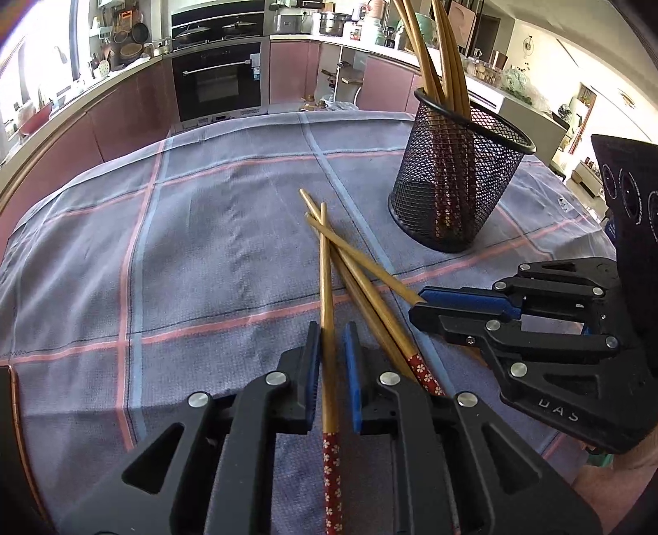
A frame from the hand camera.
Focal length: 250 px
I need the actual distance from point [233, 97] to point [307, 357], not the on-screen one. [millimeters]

~2431 mm

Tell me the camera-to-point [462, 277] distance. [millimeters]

~164 mm

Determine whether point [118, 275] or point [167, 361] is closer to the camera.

point [167, 361]

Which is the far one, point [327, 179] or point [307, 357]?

point [327, 179]

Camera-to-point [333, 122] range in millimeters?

~274 mm

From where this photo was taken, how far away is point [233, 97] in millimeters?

~1771 mm

